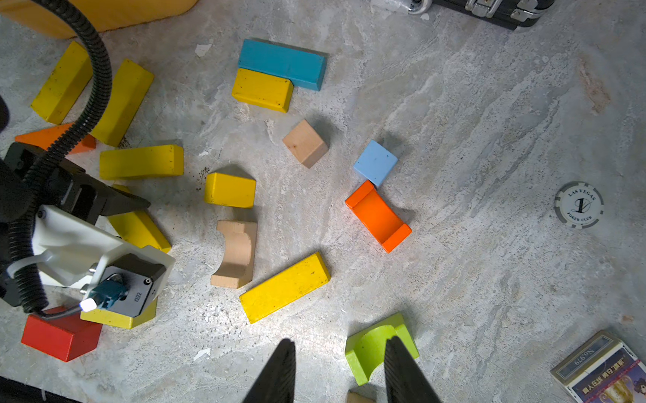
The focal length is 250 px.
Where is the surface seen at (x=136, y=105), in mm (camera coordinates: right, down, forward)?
(-211, -102, 298)

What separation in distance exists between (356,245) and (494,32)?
0.812 ft

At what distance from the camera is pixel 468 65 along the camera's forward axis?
0.842 feet

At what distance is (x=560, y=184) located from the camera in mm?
238

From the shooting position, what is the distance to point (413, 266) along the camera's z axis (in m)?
0.25

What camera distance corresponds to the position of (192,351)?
27.4cm

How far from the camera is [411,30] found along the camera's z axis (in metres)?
0.27

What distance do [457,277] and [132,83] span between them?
0.40m

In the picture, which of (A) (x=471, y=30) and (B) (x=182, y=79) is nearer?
(A) (x=471, y=30)

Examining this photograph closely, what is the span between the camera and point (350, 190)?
0.26 m

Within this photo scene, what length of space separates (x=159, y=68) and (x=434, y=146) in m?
0.32

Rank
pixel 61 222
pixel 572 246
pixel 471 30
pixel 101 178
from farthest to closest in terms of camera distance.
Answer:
pixel 101 178, pixel 471 30, pixel 572 246, pixel 61 222

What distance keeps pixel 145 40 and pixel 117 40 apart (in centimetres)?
3.7

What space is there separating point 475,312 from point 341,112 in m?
0.23

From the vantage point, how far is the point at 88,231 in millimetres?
184

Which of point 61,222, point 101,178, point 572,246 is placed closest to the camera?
point 61,222

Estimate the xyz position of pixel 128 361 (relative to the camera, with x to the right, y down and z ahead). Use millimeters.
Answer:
(-213, 164, 282)

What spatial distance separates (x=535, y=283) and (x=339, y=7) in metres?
0.33

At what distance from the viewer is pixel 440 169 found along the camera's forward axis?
254mm

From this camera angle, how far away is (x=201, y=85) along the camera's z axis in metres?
0.29

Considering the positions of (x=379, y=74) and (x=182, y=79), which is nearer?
(x=379, y=74)

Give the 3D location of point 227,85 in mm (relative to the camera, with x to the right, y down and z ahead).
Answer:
(-106, -120, 290)
